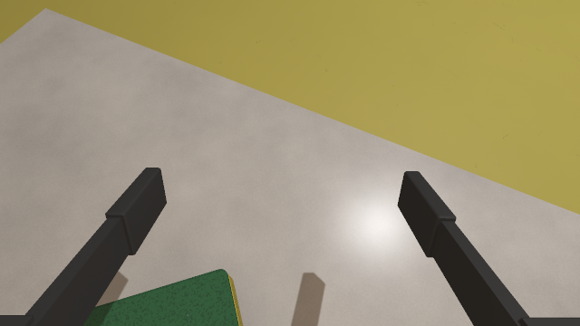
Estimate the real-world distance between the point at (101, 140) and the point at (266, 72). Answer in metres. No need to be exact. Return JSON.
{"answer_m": 0.12}
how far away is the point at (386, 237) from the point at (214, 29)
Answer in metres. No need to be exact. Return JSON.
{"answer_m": 0.20}
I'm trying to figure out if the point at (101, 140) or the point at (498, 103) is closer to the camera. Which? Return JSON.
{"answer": "point at (101, 140)"}
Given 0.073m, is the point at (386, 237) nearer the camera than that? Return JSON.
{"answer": false}
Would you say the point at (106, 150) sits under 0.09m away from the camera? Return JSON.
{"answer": false}
